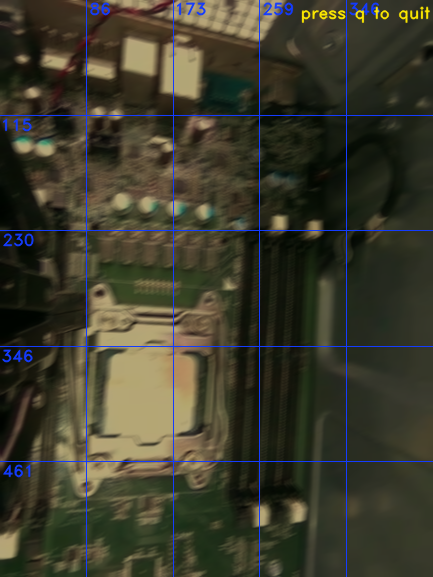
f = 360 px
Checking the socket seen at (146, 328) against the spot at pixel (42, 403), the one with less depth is the spot at pixel (42, 403).
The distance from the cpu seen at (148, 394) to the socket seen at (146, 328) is 3 centimetres.
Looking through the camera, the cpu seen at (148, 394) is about 17 centimetres away.
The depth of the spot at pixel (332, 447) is 19 centimetres.
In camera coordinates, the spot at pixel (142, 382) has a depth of 17 centimetres.
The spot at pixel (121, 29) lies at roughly 15 centimetres from the camera.
